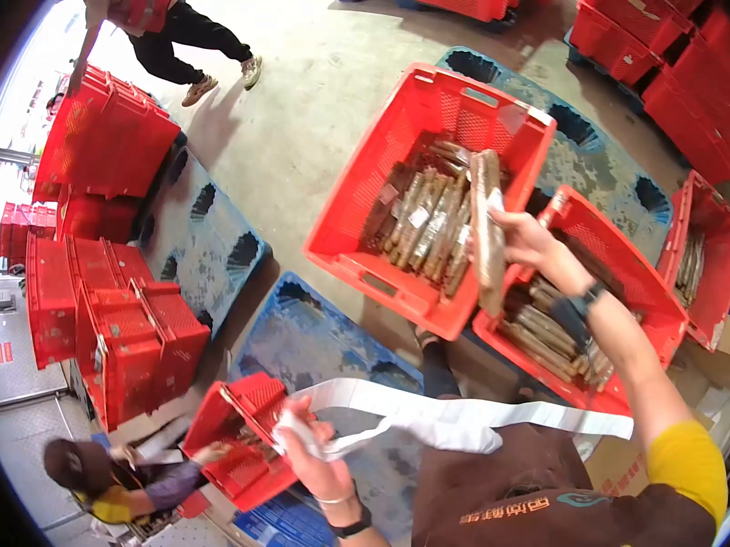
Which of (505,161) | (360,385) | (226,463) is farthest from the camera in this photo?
(226,463)

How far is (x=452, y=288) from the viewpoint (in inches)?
34.22

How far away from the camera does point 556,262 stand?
0.339 meters

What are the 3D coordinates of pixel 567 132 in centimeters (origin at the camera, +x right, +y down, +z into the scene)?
(76.2, -55.1, 76.2)

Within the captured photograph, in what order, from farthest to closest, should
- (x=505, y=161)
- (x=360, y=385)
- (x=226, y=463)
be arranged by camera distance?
(x=226, y=463) → (x=505, y=161) → (x=360, y=385)

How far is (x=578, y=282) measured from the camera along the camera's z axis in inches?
12.29

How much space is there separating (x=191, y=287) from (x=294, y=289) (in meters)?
0.622

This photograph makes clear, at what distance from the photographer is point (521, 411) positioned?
1.583ft

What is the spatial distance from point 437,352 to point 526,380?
402 millimetres

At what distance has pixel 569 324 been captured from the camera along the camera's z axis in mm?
308

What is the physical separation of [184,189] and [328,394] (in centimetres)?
140.5

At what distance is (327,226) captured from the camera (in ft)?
2.326

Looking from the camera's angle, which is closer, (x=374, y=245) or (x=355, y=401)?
(x=355, y=401)

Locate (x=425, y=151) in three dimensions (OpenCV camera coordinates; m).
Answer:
(0.205, -0.424, 0.893)

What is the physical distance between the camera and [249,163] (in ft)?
4.298

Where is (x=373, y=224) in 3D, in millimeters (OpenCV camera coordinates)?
(26, -152, 874)

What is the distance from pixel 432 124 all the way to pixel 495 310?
0.746m

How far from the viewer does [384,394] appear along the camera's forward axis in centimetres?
43.8

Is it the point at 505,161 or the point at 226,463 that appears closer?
the point at 505,161

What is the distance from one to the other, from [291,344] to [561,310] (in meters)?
0.983

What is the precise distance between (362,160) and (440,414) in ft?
2.028

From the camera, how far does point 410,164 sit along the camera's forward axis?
0.875 m
